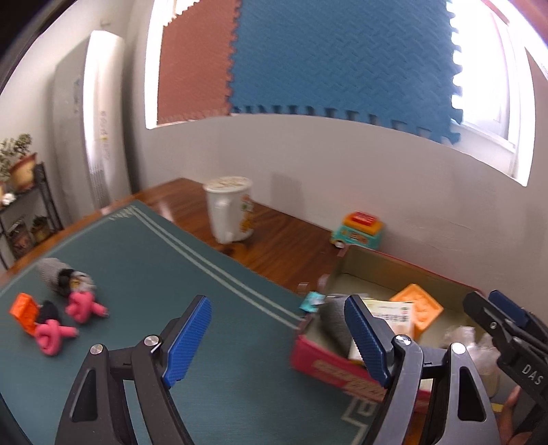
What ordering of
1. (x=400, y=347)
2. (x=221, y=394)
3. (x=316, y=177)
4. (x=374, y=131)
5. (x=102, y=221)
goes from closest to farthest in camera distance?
(x=400, y=347) → (x=221, y=394) → (x=374, y=131) → (x=316, y=177) → (x=102, y=221)

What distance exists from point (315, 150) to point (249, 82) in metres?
0.279

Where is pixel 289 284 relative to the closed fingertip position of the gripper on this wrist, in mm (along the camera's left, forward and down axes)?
(-19, 170, 28)

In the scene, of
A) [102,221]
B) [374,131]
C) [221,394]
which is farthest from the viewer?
[102,221]

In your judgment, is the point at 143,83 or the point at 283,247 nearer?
the point at 283,247

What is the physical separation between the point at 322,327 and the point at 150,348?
193 millimetres

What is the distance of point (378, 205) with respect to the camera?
33.8cm

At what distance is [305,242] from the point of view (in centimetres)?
39.2

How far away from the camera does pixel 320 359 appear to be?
0.156 meters

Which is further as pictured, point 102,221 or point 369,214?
point 102,221

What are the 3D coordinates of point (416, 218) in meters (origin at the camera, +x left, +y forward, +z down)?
(-0.235, 0.298, -0.038)

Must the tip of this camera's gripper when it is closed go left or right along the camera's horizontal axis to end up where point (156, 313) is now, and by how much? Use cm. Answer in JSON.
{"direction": "left", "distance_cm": 16.2}

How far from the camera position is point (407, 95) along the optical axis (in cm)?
24.1

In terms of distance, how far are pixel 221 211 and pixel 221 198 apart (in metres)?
0.023

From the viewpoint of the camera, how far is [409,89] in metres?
0.233

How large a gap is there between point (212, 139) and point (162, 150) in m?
0.440

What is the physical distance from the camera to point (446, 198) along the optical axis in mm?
248

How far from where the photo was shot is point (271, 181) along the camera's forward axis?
0.480m

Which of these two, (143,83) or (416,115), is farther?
(143,83)

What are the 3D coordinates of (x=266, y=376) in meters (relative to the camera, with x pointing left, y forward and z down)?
(0.011, 0.184, 0.139)

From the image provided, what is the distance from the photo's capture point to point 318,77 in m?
0.325

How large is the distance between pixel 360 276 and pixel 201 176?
59.8 cm

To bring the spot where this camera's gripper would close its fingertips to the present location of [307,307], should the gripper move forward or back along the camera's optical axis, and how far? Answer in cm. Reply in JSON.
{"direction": "forward", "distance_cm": 5.8}

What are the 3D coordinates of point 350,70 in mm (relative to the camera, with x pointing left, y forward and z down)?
(-137, 280, -318)

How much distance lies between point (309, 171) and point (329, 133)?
9.0 centimetres

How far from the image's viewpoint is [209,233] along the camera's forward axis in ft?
1.348

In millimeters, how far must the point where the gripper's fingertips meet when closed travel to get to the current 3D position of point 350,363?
84
